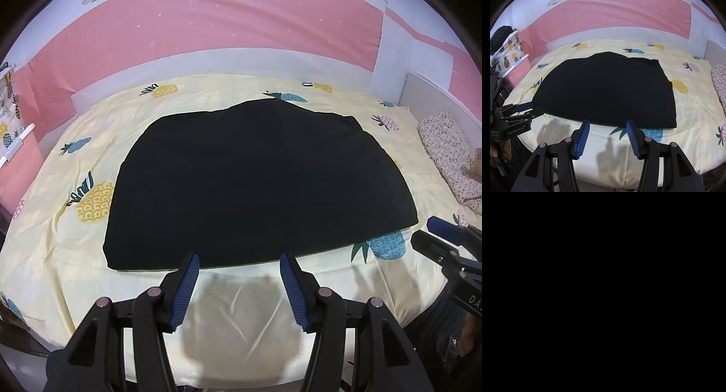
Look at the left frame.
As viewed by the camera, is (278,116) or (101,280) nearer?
(101,280)

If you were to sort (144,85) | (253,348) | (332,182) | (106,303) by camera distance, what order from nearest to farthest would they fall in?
(106,303) → (253,348) → (332,182) → (144,85)

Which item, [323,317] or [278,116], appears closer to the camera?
[323,317]

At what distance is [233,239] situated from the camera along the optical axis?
0.222 meters

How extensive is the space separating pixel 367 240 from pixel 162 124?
449mm

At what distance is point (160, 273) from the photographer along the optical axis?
21.8 centimetres

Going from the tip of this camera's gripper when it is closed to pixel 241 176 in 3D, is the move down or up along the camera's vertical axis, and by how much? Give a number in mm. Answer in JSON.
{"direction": "up", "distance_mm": 79}

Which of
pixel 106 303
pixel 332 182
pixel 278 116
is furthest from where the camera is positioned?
pixel 278 116

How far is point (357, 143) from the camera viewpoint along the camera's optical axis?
0.308 meters

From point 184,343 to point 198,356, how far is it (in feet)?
0.077

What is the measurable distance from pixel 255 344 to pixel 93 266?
25.4cm

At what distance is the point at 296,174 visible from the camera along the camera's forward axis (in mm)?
271

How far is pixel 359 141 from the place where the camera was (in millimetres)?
312

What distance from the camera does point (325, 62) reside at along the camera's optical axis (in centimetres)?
64.4

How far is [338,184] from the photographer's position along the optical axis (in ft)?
0.872

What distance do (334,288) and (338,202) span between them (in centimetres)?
12.5

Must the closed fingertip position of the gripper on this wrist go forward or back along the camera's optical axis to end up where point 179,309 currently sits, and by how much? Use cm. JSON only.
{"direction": "back", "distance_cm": 5.6}

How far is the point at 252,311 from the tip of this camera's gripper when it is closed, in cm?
11.1

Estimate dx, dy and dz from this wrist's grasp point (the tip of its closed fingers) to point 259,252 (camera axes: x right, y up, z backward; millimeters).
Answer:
(24, -18, -82)

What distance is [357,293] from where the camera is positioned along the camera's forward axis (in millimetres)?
200

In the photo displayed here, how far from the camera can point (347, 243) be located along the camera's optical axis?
21.8 cm

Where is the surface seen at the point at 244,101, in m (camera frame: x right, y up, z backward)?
(0.021, 0.369, -0.570)

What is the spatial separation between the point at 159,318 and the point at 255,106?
1.277 ft

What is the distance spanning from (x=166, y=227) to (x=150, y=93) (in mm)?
712

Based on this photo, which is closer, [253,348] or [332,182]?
[253,348]

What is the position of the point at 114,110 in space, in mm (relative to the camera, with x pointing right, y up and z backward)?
(-520, 403, -564)

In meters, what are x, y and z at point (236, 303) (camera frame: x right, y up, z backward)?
(-0.002, -0.115, -0.201)
